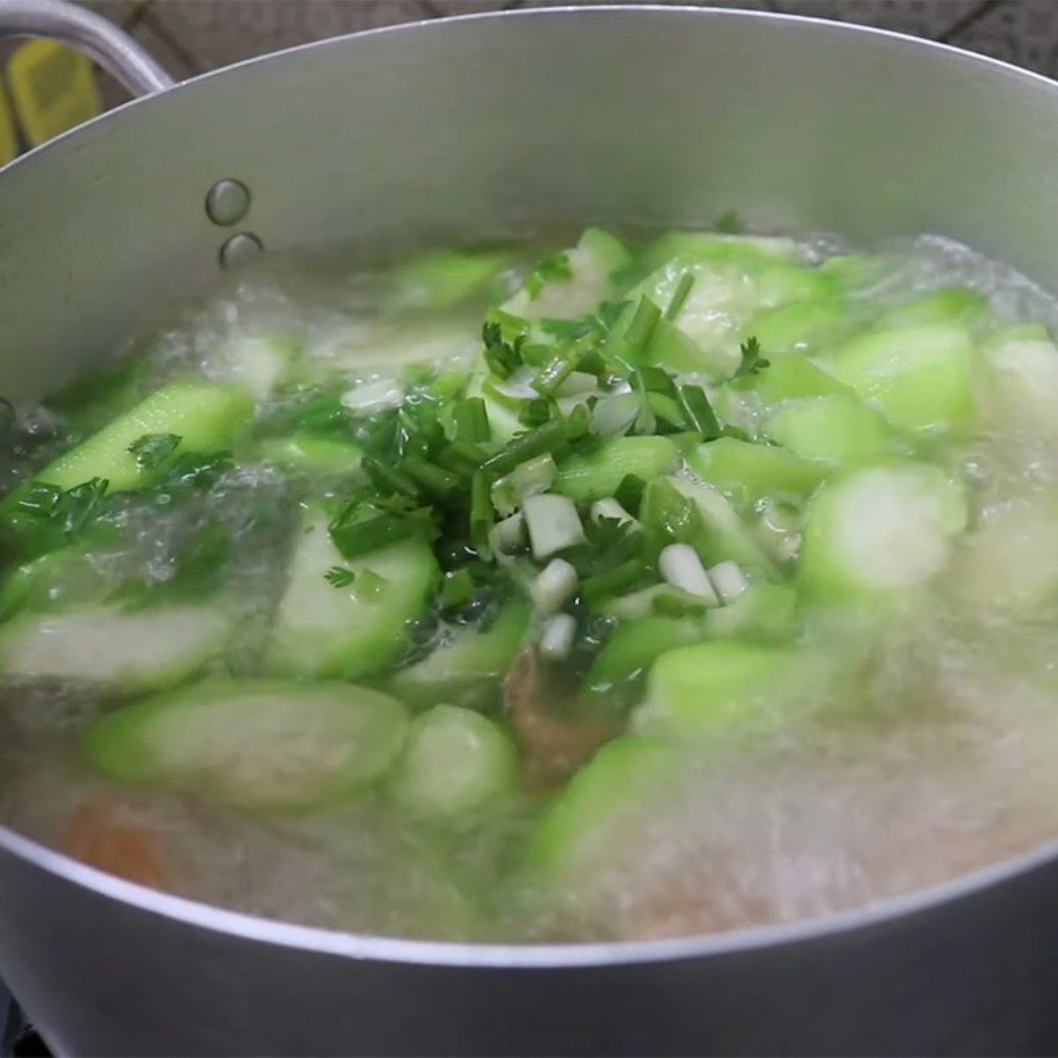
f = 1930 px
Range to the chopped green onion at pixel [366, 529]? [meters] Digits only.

0.501

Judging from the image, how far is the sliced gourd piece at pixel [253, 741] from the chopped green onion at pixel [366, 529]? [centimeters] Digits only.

6.8

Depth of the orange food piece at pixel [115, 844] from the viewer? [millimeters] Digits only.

441

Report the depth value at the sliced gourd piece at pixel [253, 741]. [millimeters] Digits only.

462

